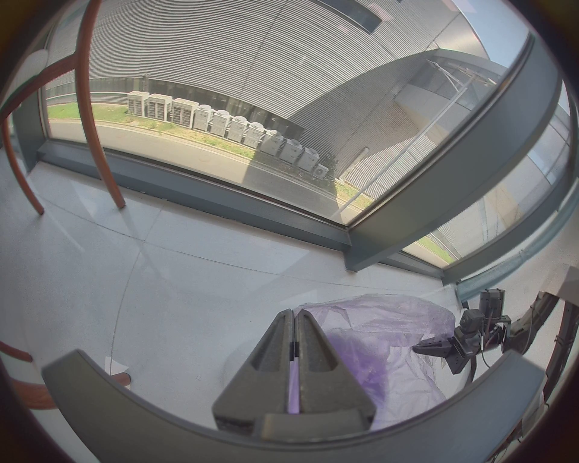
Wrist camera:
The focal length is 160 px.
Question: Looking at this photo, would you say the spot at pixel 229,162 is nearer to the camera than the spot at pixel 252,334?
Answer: no

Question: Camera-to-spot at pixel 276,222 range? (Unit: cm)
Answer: about 45.8 centimeters

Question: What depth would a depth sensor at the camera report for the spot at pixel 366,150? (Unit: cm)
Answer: about 36.6 centimeters

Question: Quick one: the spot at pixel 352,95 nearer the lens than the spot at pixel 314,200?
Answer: yes

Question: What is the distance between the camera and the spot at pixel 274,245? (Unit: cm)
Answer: about 46.9 centimeters

